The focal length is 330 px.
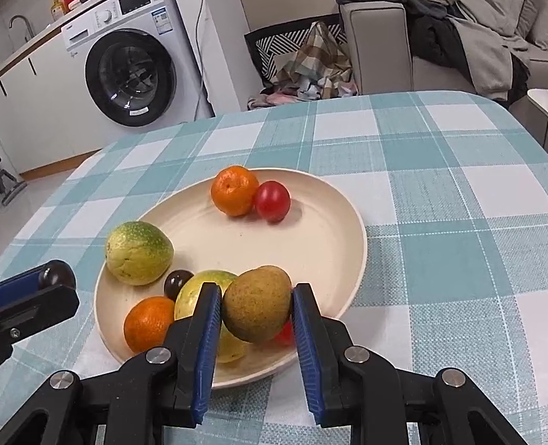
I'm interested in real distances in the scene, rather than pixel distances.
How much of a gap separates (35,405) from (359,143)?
362 millimetres

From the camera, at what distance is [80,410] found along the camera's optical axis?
0.06 metres

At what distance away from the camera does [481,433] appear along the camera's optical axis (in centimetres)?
5.1

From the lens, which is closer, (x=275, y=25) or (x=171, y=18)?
(x=171, y=18)

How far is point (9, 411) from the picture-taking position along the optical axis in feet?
0.54

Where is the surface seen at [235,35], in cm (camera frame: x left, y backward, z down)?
(18.4, -143.3, -94.4)

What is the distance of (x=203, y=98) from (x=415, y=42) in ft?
3.23

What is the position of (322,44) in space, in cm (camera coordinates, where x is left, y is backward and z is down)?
(-27.6, -156.1, -96.5)

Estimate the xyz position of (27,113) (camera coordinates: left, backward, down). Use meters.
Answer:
(1.659, -1.624, -0.735)

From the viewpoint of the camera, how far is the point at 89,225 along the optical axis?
350 mm

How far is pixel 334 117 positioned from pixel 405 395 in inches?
15.70

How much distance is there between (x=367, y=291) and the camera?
205 millimetres

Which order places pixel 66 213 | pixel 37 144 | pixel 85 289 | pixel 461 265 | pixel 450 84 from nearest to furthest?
pixel 461 265 < pixel 85 289 < pixel 66 213 < pixel 450 84 < pixel 37 144

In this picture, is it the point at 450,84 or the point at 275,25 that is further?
the point at 275,25

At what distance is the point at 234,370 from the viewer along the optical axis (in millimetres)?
175

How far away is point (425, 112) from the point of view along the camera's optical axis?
0.38 meters

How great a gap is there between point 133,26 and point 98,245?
1326 mm

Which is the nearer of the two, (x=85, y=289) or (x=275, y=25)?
(x=85, y=289)

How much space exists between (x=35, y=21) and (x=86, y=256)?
258.5cm

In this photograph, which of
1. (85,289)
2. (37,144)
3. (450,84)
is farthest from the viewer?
(37,144)

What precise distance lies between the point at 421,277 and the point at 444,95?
342 millimetres

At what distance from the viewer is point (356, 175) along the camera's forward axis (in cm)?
30.6

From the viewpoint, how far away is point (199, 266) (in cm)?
25.3
